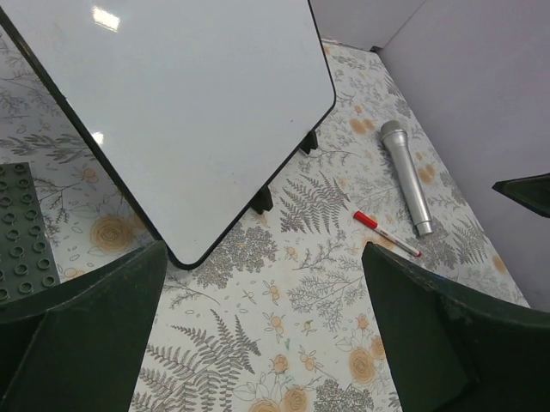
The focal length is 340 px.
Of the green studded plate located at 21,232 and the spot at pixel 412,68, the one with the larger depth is the spot at pixel 412,68.
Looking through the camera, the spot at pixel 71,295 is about 9 centimeters away.
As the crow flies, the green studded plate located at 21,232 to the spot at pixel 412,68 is 89 centimeters.
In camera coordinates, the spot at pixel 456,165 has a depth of 80 centimeters.
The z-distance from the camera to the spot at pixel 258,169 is 42 centimeters.
